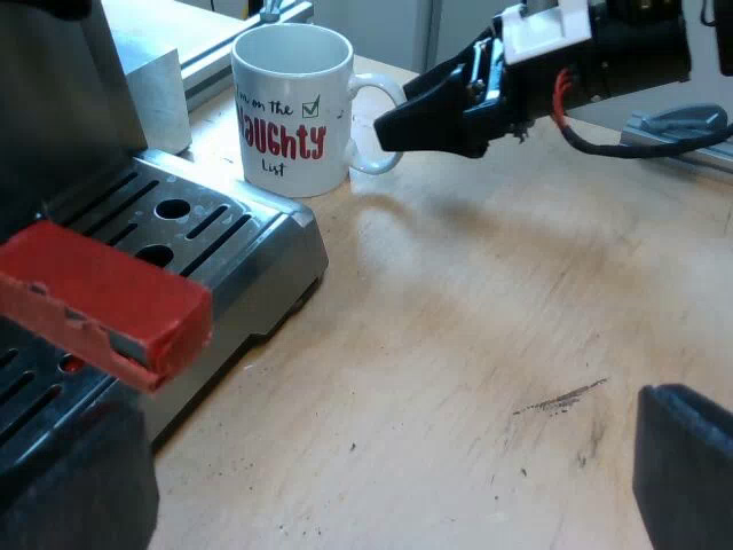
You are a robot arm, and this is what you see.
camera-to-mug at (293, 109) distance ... 452 mm.
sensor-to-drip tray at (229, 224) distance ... 383 mm.
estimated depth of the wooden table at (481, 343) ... 407 mm.
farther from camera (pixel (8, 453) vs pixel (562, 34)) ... Pixel (562, 34).
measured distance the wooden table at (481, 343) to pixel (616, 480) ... 105 mm.
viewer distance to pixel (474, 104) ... 391 mm.
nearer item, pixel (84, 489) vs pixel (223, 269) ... Pixel (84, 489).
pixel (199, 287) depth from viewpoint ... 147 mm.
